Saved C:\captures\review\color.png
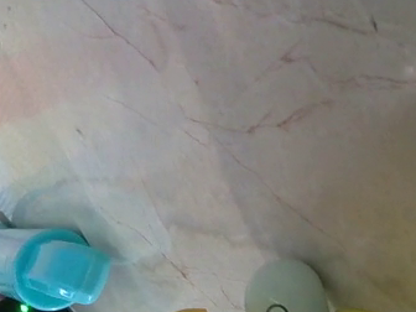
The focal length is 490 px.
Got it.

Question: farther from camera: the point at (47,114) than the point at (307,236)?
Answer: yes

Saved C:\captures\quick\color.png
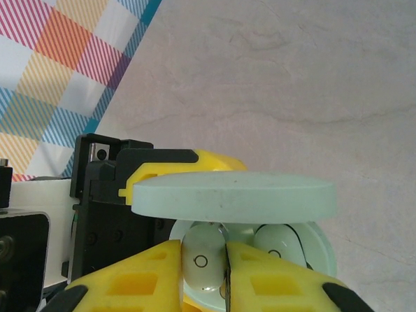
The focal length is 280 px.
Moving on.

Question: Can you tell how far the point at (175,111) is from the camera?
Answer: 513 millimeters

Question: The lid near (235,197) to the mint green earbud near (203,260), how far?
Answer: 32 millimeters

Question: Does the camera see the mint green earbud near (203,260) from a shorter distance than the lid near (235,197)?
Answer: no

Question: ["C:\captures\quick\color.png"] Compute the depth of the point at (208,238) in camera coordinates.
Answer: 84 millimeters

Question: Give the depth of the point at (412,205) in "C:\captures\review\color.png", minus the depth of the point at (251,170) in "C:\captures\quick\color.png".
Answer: -351 millimeters

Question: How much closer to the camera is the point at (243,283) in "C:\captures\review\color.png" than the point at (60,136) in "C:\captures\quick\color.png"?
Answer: 507 millimeters

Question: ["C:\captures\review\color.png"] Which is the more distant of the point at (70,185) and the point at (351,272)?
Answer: the point at (70,185)

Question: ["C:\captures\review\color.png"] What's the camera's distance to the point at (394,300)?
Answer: 78 millimeters

